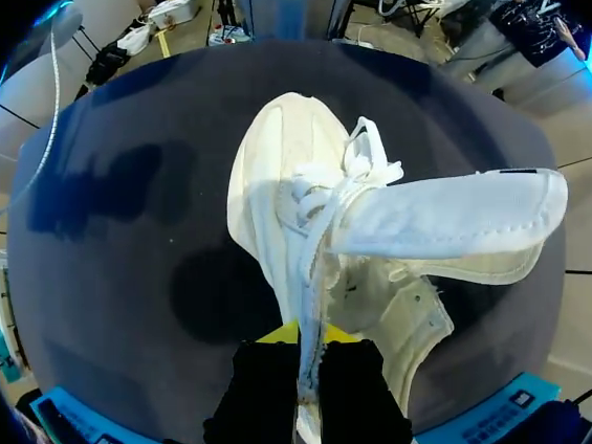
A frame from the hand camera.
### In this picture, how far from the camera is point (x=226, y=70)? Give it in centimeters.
about 24.5 cm

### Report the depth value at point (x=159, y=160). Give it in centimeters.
about 22.6 cm

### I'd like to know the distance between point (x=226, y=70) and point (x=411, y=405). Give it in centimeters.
about 54.1 cm

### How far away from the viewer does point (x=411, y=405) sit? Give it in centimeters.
about 20.2 cm

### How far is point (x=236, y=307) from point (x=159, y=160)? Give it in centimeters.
about 19.4 cm

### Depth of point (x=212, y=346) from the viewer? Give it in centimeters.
about 20.5 cm

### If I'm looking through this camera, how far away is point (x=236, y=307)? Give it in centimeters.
about 21.2 cm

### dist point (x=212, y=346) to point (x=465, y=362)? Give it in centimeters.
about 36.3 cm

